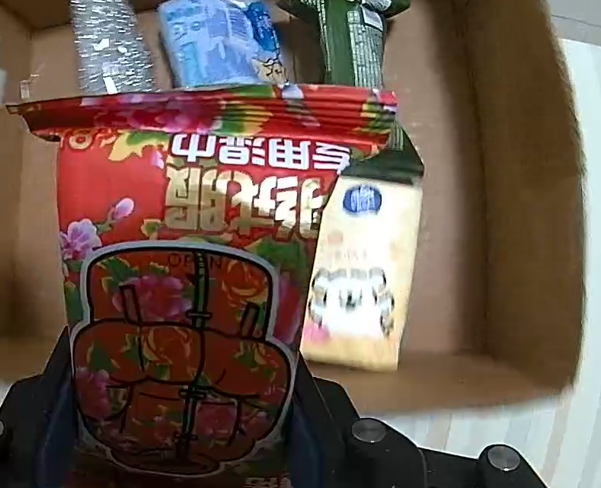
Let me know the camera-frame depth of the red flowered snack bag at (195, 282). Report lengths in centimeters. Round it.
8 cm.
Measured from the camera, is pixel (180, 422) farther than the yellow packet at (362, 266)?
No.
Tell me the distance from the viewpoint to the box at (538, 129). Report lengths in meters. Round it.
0.20 m.
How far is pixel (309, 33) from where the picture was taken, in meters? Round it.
0.28 m.
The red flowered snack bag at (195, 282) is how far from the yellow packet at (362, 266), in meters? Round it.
0.15 m.
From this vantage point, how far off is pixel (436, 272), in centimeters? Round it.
27 cm.
